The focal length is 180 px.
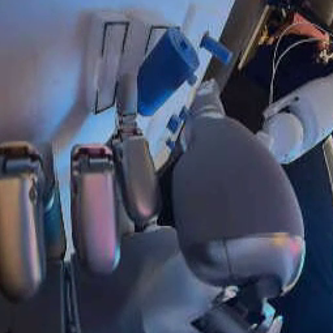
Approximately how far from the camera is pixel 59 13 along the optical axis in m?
0.063

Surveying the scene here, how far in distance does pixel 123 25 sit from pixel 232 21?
295mm

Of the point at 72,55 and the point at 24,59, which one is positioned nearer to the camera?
the point at 24,59

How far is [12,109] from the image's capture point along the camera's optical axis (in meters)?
0.070

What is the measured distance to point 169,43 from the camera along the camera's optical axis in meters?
0.102

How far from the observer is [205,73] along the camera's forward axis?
339mm

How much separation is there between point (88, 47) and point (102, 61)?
0.012 meters

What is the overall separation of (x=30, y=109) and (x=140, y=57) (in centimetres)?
7.9

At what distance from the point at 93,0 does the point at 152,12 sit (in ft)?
0.183

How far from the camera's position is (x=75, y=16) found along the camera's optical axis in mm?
70

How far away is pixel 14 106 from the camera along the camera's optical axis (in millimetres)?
70

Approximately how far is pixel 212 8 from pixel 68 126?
208 millimetres

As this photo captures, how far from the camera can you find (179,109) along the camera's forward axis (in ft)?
0.982

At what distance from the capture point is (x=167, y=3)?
120 mm

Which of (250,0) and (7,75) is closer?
(7,75)

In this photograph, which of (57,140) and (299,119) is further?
(299,119)

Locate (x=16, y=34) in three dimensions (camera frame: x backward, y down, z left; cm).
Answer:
(-5.1, -4.5, 6.9)

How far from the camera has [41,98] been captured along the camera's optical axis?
8.3 cm

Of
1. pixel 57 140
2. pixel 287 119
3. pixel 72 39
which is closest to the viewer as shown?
pixel 72 39

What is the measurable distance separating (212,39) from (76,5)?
0.596ft

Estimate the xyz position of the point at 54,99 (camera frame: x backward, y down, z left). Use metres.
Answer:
(-0.091, -0.031, 0.070)

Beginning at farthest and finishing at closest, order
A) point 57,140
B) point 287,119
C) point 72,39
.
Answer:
point 287,119, point 57,140, point 72,39

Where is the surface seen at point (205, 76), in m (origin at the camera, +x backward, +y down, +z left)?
(-0.349, -0.153, -0.086)
